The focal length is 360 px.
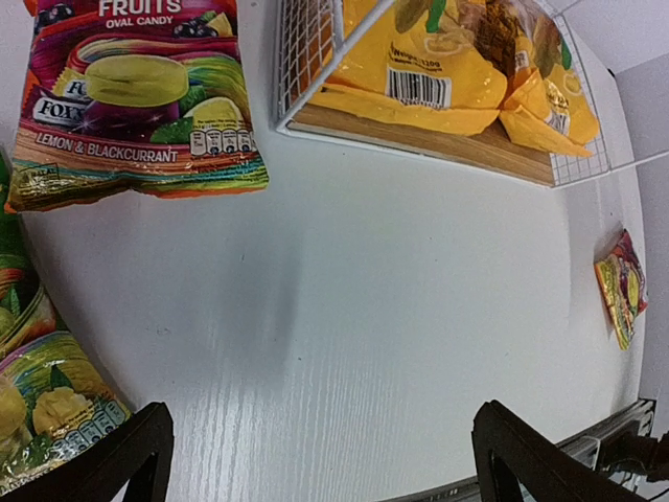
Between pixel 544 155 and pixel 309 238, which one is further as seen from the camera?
pixel 544 155

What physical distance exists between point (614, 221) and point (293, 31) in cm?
53.1

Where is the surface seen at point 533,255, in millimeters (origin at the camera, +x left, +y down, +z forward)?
(-201, 10, 302)

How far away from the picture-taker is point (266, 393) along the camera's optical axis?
0.18 m

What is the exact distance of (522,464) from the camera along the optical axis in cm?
6.5

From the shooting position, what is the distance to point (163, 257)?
0.17 m

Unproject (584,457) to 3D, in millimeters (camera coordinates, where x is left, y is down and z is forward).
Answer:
(-343, 279, 323)

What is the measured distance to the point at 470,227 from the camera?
26.5cm

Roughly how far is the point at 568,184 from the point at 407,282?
27.1 cm

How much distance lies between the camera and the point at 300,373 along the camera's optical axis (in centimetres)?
19.4

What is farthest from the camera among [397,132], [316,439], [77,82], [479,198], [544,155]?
[544,155]

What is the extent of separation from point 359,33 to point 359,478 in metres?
0.25

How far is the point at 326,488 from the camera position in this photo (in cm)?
19.1

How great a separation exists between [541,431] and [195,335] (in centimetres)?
35.2

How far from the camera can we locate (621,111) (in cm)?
55.1

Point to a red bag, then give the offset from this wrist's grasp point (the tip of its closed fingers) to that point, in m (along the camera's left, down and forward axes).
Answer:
(136, 93), offset (0.089, -0.125, 0.049)

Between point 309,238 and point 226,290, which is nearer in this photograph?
point 226,290

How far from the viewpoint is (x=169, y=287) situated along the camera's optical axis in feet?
0.56
